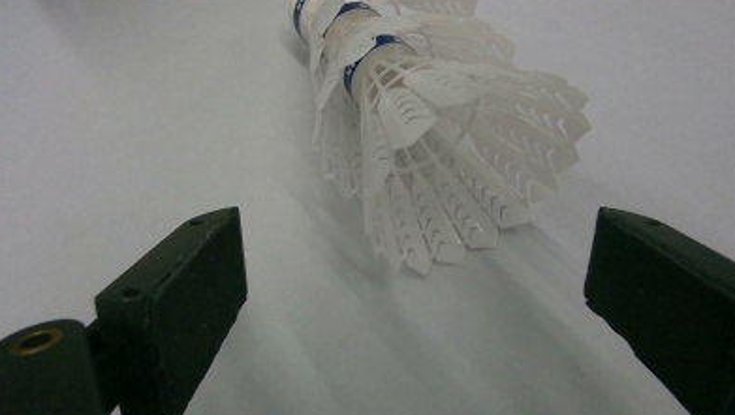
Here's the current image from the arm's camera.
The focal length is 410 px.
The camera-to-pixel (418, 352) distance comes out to 11 cm.
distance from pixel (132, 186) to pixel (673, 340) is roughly 16 cm
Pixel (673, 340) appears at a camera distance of 7 cm.
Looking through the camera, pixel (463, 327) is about 12 cm away.
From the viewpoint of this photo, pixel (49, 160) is 15 cm away.
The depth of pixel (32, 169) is 15 cm.
